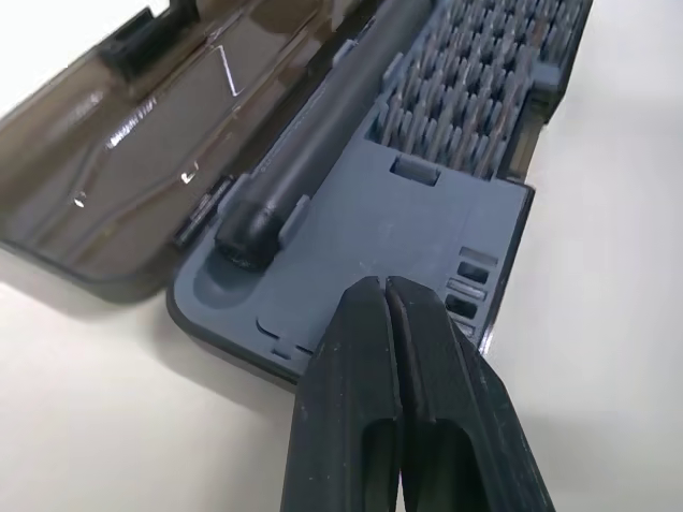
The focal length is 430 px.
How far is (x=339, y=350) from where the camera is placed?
2.59 inches

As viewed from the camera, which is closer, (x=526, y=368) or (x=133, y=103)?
(x=526, y=368)

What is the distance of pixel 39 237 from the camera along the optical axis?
126mm

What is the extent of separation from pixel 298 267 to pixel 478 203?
0.054 meters

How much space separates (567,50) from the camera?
0.154 metres

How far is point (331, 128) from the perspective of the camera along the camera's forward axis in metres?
0.126

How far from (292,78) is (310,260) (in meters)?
0.086

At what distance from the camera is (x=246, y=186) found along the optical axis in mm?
113

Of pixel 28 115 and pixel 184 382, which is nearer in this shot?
pixel 184 382

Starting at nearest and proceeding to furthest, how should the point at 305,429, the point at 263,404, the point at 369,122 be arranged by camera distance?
the point at 305,429 → the point at 263,404 → the point at 369,122

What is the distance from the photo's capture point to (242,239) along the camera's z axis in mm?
104

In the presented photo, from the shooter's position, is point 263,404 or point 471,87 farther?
point 471,87

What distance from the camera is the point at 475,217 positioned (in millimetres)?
117

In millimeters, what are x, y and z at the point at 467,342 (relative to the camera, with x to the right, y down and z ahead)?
(20, 14, 68)

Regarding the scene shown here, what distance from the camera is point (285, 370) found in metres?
0.096

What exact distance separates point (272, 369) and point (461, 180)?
0.075 m

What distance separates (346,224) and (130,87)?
11.0 cm

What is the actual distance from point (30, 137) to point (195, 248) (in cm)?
8.8

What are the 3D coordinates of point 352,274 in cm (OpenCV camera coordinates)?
(0.3, 0.5, 10.8)

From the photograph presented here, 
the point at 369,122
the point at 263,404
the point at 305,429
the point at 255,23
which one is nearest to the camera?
the point at 305,429

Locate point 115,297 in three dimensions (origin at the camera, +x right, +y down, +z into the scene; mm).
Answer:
(-63, 12, 118)

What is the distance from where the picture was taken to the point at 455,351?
65 mm

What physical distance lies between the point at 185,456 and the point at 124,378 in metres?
0.027
